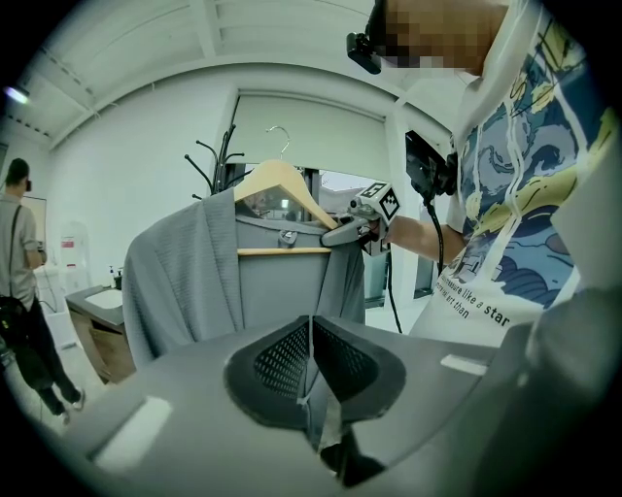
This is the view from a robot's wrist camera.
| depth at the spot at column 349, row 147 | 112.1 cm |
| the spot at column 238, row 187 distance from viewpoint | 19.8 cm |
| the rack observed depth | 63.2 cm |
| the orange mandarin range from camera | No orange mandarin visible |
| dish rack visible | False |
